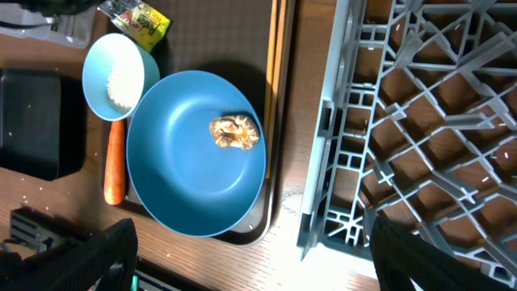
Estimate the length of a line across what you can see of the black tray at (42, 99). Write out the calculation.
Real size ≈ 19.5 cm
Edge pixels: (42, 71), (42, 178)
Size in pixels = 178 - 71 = 107 px
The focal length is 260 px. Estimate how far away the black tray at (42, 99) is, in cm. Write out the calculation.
Depth = focal length · real size / size in pixels = 260 · 19.5 / 107 = 47.4 cm
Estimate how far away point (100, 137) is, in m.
0.443
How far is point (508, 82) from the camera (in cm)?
23.7
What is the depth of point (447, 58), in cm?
25.1
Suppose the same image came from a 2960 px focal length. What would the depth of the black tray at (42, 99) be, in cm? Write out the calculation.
Depth = focal length · real size / size in pixels = 2960 · 19.5 / 107 = 539.4 cm
